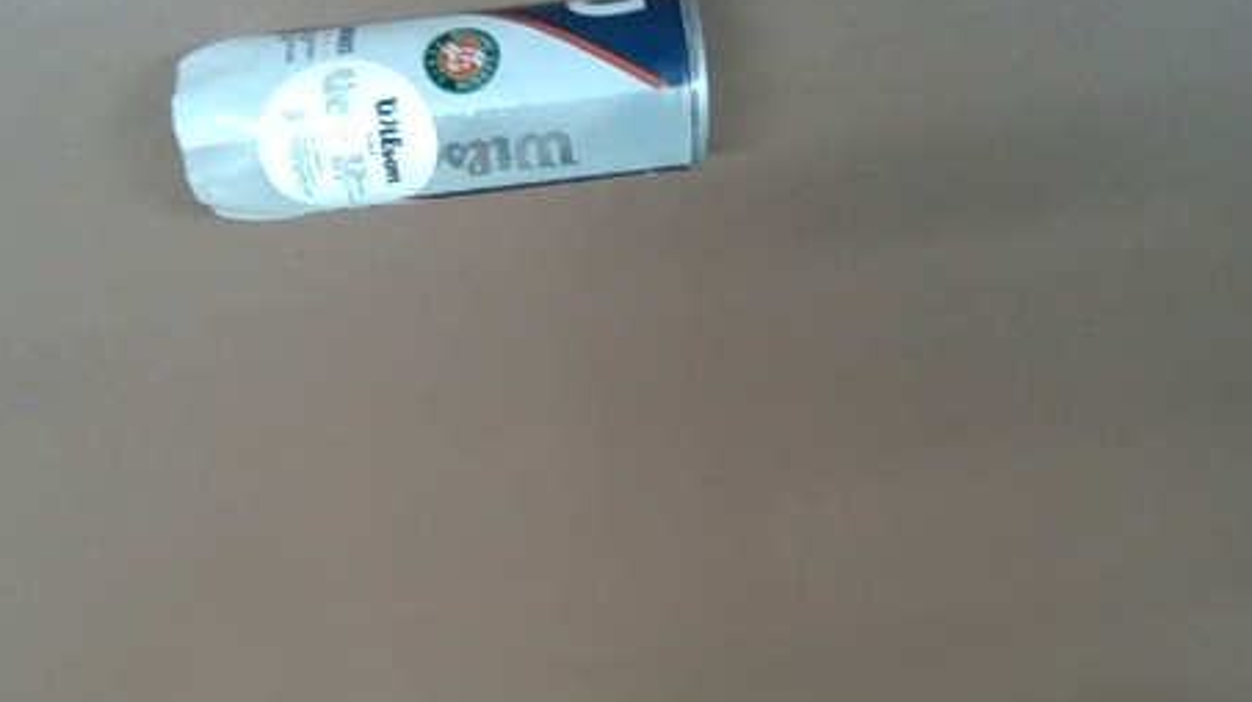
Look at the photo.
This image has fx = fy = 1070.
The estimated width of the can at x=584, y=87 is 7 centimeters.
The actual length of the can at x=584, y=87 is close to 21 centimeters.
